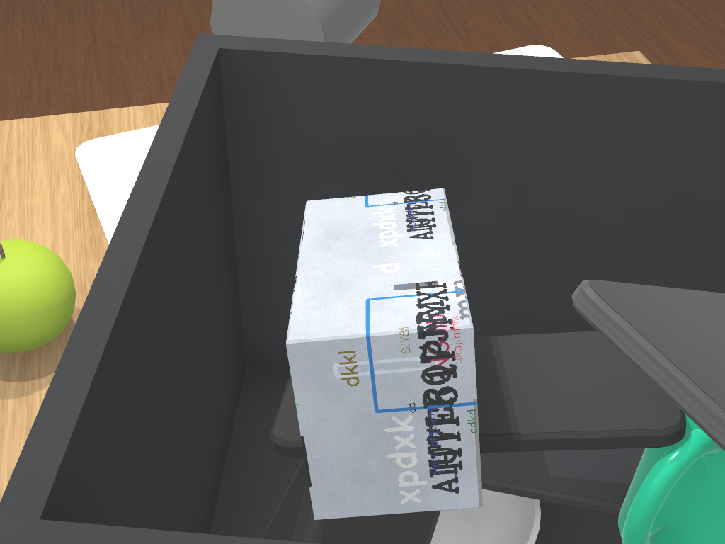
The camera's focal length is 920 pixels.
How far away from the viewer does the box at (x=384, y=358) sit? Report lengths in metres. 0.307 m
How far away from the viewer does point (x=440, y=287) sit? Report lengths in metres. 0.326 m
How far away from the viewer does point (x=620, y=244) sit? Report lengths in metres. 0.463 m
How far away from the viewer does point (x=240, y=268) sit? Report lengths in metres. 0.495 m
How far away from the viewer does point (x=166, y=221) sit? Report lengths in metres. 0.335 m
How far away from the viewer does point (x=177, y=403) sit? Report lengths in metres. 0.376 m
